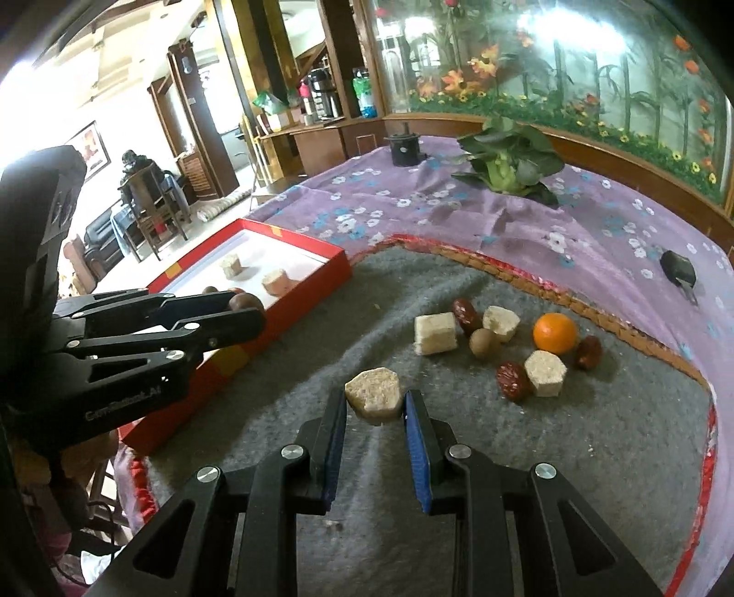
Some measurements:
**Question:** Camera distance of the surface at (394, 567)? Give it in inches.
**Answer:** Around 4.4 in.

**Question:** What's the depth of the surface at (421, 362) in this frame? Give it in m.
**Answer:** 0.198 m or so.

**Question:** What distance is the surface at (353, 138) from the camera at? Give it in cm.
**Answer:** Depth: 132.5 cm.

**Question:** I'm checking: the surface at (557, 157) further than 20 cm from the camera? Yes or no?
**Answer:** yes

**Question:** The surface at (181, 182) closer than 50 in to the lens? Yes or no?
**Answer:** no

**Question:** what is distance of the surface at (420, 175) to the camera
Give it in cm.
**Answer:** Close to 43.8 cm.

